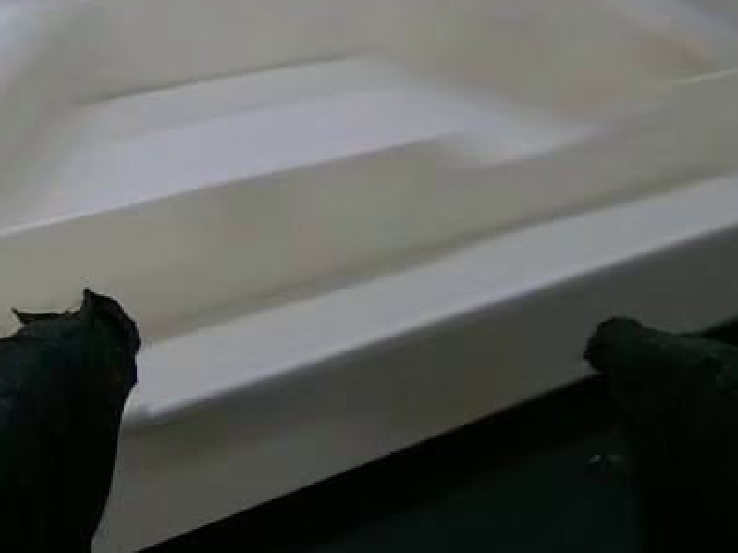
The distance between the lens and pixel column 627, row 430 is 99 mm.
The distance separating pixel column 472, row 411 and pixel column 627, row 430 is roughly 45 mm.
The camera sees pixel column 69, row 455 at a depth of 78 mm.
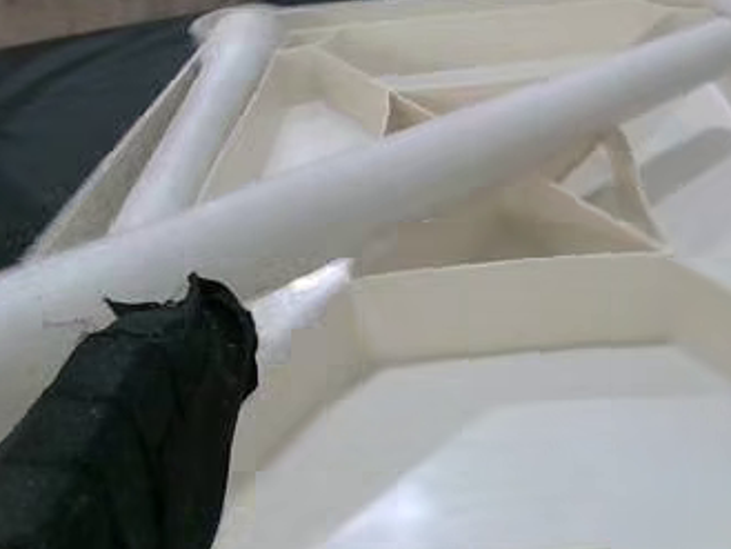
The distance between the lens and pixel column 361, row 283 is 257 mm.
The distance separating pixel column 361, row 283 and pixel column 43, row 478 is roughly 190 mm.
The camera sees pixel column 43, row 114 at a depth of 562 mm.
